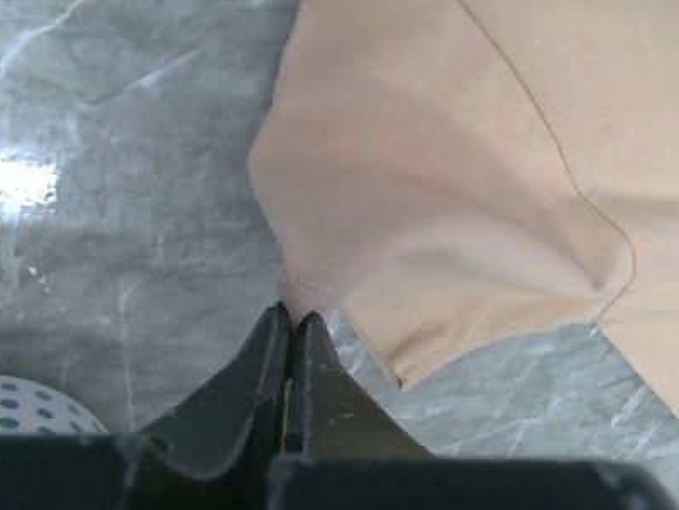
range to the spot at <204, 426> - 0.083 m
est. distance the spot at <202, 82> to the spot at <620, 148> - 0.170 m
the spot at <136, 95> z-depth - 0.209 m
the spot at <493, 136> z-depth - 0.252 m
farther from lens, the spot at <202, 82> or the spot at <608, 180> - The spot at <608, 180>
